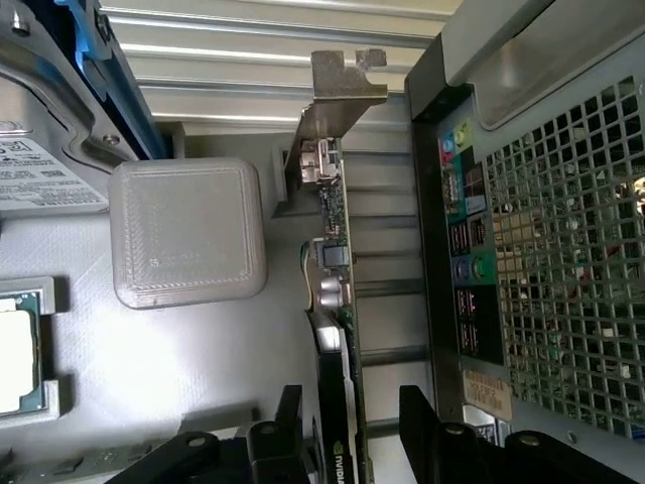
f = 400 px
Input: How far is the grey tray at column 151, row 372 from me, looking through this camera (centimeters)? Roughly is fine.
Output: 20 centimeters.
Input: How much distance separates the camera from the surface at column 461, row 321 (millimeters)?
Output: 212 millimeters.
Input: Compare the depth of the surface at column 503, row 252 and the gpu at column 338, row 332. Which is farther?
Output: The surface at column 503, row 252.
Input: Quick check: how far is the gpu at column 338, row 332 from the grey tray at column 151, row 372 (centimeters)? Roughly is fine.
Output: 11 centimeters.
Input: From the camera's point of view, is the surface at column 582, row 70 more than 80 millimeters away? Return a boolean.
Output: True
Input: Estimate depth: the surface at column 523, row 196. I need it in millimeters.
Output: 163 millimeters.
